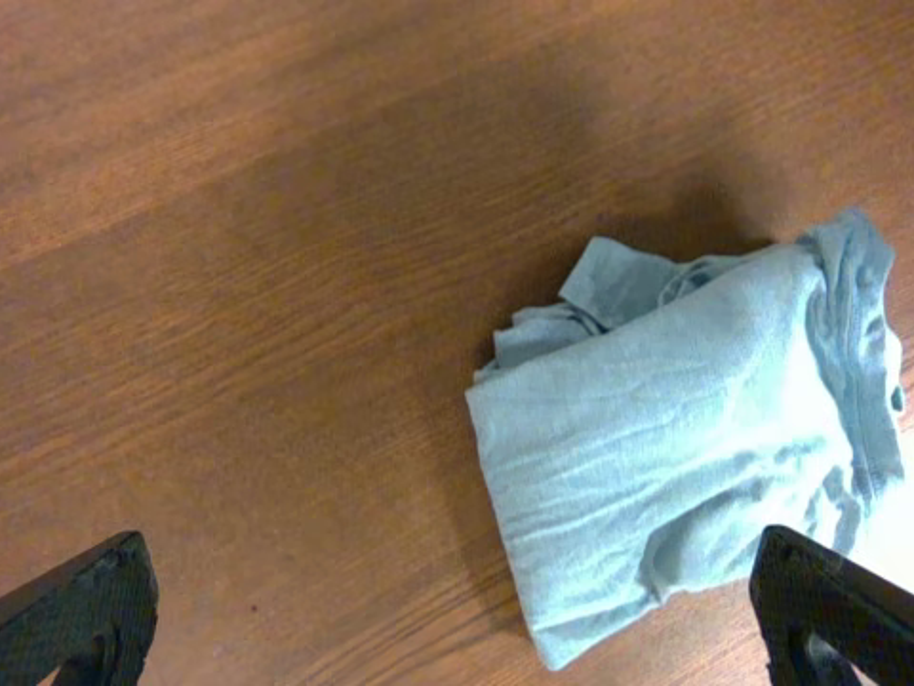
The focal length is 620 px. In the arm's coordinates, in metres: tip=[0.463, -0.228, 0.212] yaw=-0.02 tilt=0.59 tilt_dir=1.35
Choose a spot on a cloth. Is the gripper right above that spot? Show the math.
Cloth: pixel (682, 399)
Going straight down, the gripper lands at: (395, 463)
Offset right in the picture ≈ 0.124 m
Offset up in the picture ≈ 0.032 m
Picture right, in the arm's axes = (cos(yaw), sin(yaw)) = (cos(-0.02), sin(-0.02)) = (1.000, -0.020)
Picture up, in the arm's axes = (-sin(yaw), cos(yaw)) = (0.020, 1.000)
Move = offset right × picture right + offset up × picture up = 0.124 × (1.000, -0.020) + 0.032 × (0.020, 1.000) = (0.125, 0.030) m
New position = tip + move = (0.463, -0.228) + (0.125, 0.030) = (0.588, -0.198) m
Length of the move = √(0.125² + 0.030²) = 0.129 m
Lined up (within 0.02 m)? 0.129 ≥ 0.02, so no
